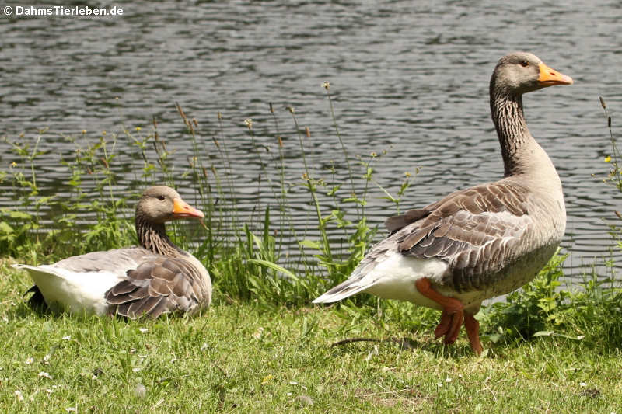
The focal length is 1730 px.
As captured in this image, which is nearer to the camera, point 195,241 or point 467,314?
point 467,314

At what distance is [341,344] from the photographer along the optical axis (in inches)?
496

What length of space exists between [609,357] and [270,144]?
52.2 feet

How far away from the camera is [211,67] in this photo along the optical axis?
40187mm

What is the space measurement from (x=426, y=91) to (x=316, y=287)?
19.3 meters

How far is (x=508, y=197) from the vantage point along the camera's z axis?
40.7ft

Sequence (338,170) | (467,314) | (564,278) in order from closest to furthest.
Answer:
(467,314) < (564,278) < (338,170)

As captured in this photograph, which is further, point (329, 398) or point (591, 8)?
point (591, 8)

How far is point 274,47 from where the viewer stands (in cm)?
4394

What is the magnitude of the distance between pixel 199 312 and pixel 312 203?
776 cm

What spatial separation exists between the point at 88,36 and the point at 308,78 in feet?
45.2

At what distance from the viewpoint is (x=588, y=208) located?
21.2 metres

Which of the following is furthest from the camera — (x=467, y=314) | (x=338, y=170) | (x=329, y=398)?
(x=338, y=170)

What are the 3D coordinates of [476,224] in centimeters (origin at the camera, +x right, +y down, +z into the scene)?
(116, 12, 1215)

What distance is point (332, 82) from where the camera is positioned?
120 feet

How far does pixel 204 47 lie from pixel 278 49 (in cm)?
222

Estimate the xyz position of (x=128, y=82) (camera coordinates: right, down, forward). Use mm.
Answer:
(-3963, -2704, 37656)

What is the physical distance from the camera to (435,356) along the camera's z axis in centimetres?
1219

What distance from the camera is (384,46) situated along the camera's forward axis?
4372 centimetres

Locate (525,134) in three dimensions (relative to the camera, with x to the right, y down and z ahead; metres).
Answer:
(1.68, -0.56, 13.53)

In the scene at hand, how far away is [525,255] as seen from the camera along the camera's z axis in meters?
12.1

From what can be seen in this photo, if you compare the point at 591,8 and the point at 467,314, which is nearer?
the point at 467,314

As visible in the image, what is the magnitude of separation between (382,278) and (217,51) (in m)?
32.1
